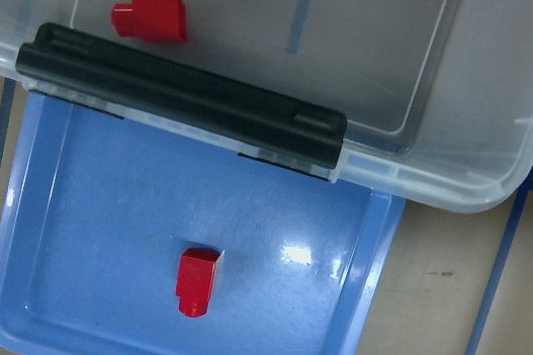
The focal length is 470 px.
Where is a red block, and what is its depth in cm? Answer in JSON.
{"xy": [197, 264], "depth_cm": 41.1}
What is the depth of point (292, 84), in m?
0.41
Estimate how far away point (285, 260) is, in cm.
43.7
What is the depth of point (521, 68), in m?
0.28
